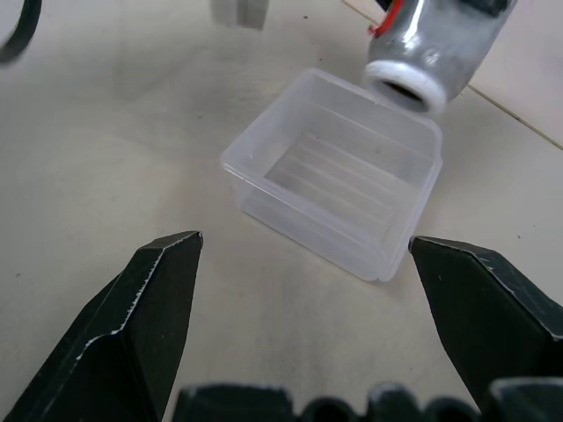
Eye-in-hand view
Guess how far the point at 470,384 is from the lens. Reply in plain English.

It's about 0.076 m away.

What's the distance from my viewpoint to the point at 131,275? Reply in plain English.

About 0.068 m from the camera.

How far away from the viewer does the point at 276,287 sit? Reply in plain English.

Depth: 0.180 m.

